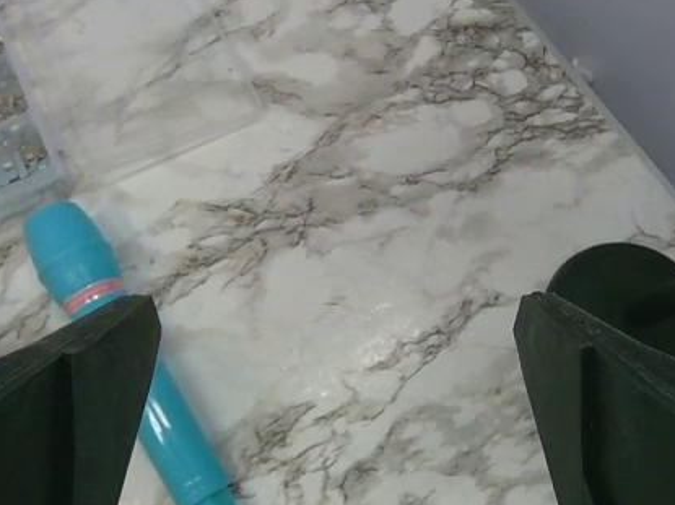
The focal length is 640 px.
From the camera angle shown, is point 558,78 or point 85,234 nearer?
point 85,234

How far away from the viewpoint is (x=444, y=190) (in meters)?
0.451

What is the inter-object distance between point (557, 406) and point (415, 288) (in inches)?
12.06

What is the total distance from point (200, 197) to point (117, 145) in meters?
0.073

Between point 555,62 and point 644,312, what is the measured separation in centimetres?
21.4

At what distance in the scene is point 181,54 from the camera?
0.483m

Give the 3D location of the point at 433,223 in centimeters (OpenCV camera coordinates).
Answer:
(6.7, -2.1, 44.3)

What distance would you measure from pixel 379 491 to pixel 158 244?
0.699ft

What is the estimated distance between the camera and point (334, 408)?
40.1 centimetres

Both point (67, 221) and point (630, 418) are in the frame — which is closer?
point (630, 418)

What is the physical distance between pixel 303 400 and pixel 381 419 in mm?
50

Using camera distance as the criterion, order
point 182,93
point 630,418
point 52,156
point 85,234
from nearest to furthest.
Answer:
point 630,418 → point 85,234 → point 52,156 → point 182,93

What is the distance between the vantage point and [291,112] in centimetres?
46.9

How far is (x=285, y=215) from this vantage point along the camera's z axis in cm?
44.2

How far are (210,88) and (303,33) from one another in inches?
3.37

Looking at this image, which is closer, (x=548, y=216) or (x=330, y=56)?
(x=548, y=216)

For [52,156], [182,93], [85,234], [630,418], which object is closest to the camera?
[630,418]

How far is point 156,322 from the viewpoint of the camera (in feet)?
0.508

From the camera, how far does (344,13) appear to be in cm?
50.0

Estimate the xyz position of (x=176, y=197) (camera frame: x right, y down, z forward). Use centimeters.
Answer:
(-11.1, -3.9, 44.5)

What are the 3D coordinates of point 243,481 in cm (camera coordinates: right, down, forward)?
(-5.6, 13.6, 38.6)

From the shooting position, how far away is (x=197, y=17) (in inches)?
19.50

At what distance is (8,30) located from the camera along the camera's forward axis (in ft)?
1.584
